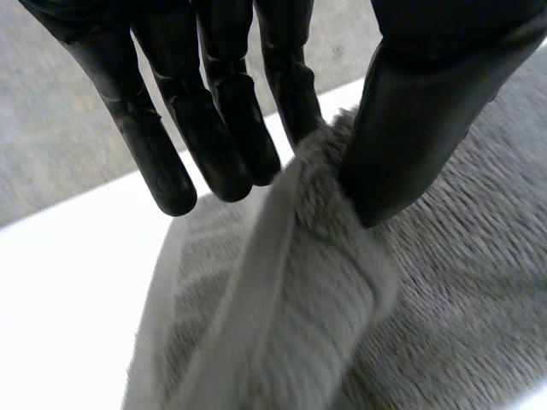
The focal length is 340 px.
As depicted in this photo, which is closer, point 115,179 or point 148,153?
point 148,153

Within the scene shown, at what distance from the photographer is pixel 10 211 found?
59.4cm

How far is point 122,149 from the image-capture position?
2.066 feet

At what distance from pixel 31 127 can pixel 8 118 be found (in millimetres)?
33

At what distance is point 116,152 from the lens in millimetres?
629

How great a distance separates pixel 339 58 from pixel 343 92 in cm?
8.5

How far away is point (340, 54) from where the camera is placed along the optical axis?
0.733 metres

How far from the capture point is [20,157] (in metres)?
0.576

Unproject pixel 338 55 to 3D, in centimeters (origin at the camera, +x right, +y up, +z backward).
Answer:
(14.2, 33.4, -73.3)

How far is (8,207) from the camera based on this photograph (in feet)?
1.941

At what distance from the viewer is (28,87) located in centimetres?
55.0

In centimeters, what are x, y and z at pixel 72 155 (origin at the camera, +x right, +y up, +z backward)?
(-36.6, 9.4, -60.4)

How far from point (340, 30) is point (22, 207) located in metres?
0.717

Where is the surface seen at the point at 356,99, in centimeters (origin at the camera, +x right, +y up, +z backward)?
(16.3, 21.4, -66.0)

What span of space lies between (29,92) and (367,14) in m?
0.675

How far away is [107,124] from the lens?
23.98 inches

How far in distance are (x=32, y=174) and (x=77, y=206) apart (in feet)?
0.349

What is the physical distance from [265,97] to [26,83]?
419 mm

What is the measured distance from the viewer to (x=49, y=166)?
1.955ft
